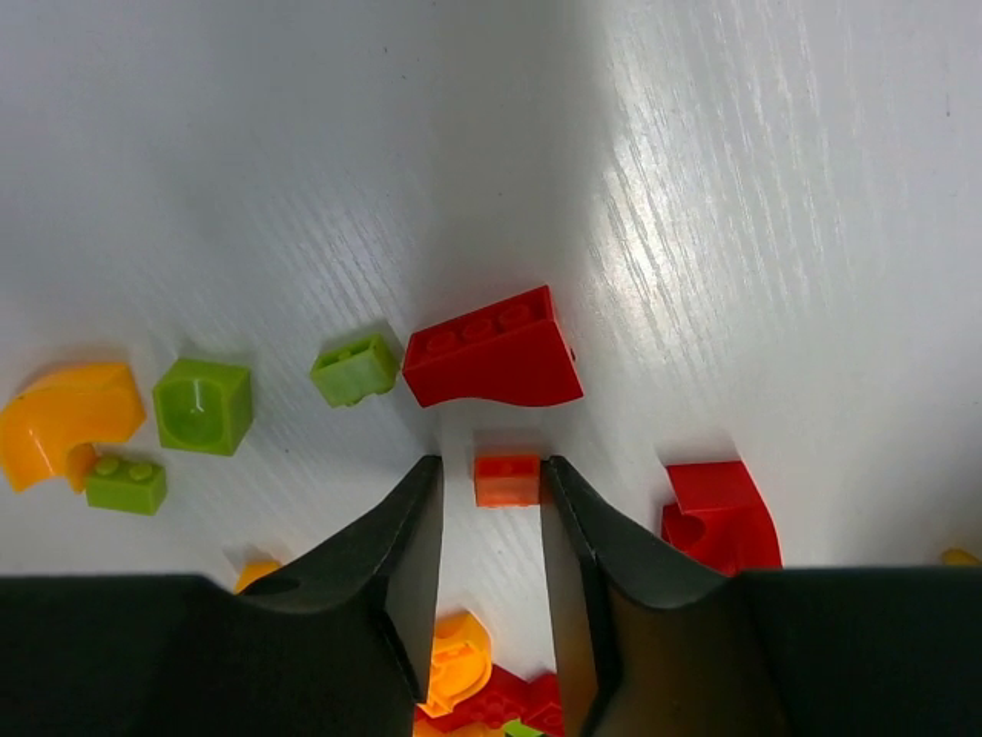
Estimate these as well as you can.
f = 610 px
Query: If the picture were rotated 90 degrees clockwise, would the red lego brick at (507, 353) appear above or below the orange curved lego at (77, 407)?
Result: below
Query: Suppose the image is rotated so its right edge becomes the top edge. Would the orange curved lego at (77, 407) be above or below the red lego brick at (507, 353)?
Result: below
